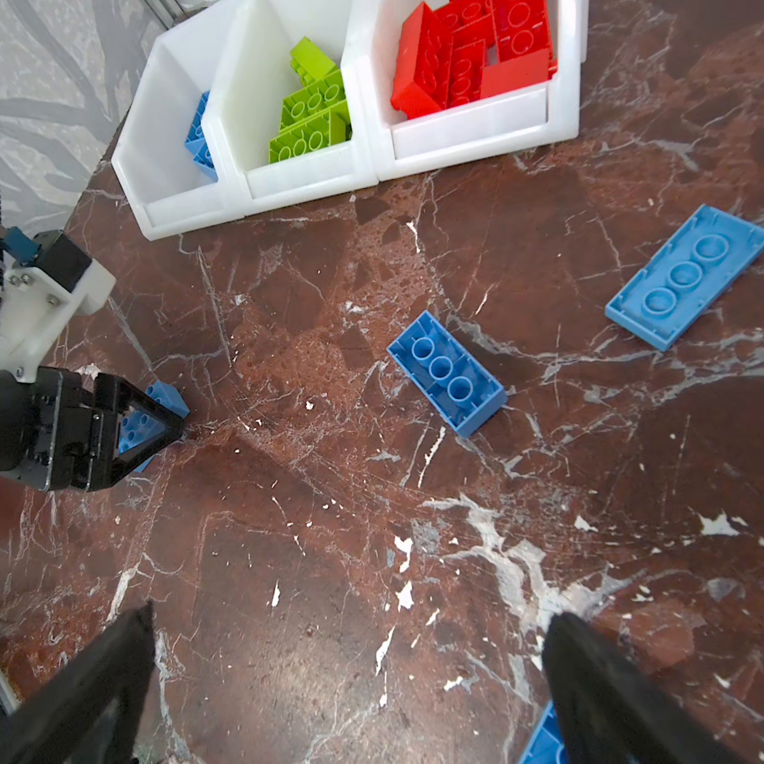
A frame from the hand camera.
If the blue lego located at [712, 247] stays put, which way does the lime green brick located at [318, 134] go to reach it, right or left? Answer: right
Seen from the wrist camera, is moving the blue lego located at [712, 247] toward the blue brick located at [139, 428] a move to the right or to the left? Answer: left
can you tell me if the blue brick located at [139, 428] is down or up from the blue lego located at [712, 247] in the picture? Answer: down
Starting from the lime green brick located at [318, 134], which way in the image do you go to reach the blue brick located at [139, 428]: up or down? Answer: down
For the blue brick located at [139, 428] to reach the blue lego located at [712, 247], which depth direction relative to the camera is needed: farther or closer? Answer: closer
If the robot picked up the blue lego located at [712, 247] and set it down at the lime green brick located at [318, 134], would the object move farther from the camera or closer to the camera? Answer: farther
